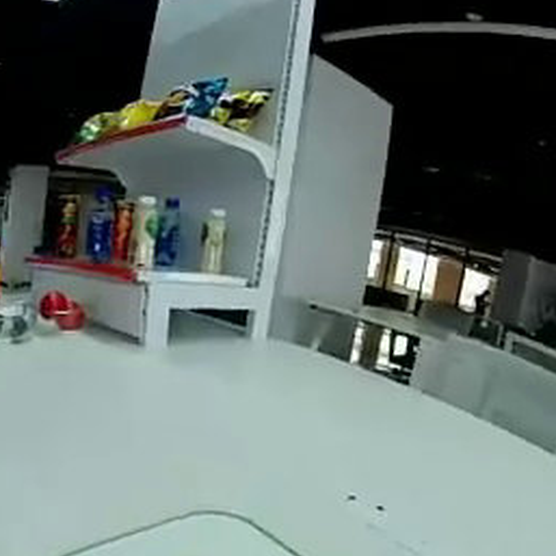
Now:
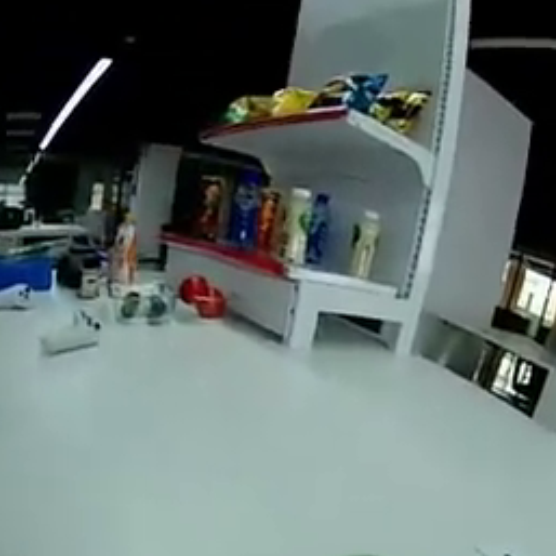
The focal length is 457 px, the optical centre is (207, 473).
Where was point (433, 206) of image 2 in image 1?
[277, 197]
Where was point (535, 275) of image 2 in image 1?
[409, 252]
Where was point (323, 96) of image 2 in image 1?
[165, 106]
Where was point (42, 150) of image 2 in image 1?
out of view
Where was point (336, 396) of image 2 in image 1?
[185, 384]
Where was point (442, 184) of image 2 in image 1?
[285, 175]
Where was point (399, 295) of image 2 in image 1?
[249, 284]
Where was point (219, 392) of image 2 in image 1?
[73, 394]
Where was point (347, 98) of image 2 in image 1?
[187, 105]
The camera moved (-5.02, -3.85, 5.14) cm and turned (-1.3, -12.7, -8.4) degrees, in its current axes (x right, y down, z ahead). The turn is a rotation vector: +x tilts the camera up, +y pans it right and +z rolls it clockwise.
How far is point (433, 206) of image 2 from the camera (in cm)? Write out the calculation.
In image 1: (277, 197)
Lens distortion: too large to triangulate
Depth by eye: about 86.9 cm
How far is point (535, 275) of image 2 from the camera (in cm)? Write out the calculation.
In image 1: (409, 252)
Lens distortion: too large to triangulate
Depth by eye: about 468.8 cm
